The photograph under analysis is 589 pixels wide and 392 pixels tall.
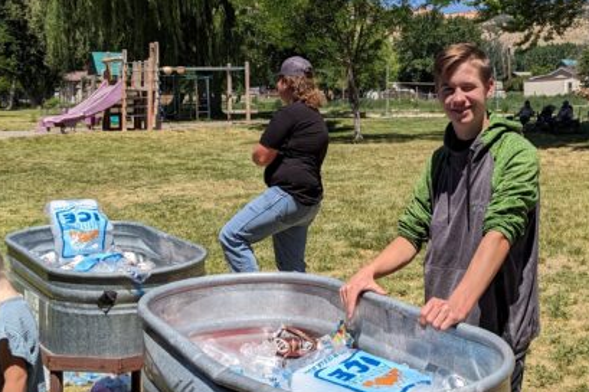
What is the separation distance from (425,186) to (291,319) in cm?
64

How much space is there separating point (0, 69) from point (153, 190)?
44063 millimetres

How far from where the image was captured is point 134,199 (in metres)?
11.7

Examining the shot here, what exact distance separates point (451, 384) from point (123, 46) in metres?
28.3

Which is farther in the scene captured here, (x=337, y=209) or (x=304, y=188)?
(x=337, y=209)

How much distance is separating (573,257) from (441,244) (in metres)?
5.62

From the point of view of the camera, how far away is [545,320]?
5790mm

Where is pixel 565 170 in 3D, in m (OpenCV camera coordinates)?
(5.06, -0.47, 14.95)

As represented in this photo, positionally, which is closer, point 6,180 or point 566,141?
point 6,180

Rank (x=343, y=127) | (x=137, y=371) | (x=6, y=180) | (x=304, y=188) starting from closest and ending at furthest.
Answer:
(x=137, y=371)
(x=304, y=188)
(x=6, y=180)
(x=343, y=127)

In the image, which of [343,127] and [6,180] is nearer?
[6,180]

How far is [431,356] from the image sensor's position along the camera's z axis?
2184 millimetres

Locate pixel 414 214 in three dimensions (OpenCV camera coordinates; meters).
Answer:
(0.41, 0.06, 2.72)

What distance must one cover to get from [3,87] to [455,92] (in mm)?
55949

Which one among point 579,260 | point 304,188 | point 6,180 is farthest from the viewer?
point 6,180

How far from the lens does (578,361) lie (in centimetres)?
498

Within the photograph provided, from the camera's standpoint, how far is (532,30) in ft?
75.0

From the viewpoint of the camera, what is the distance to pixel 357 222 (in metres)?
9.65

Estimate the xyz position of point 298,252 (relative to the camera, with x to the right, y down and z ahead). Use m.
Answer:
(0.03, 0.36, 5.04)

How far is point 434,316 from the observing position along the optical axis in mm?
2097

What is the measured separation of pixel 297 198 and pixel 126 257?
132 centimetres

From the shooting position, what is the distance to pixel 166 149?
19.7 m

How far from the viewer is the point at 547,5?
21.9 meters
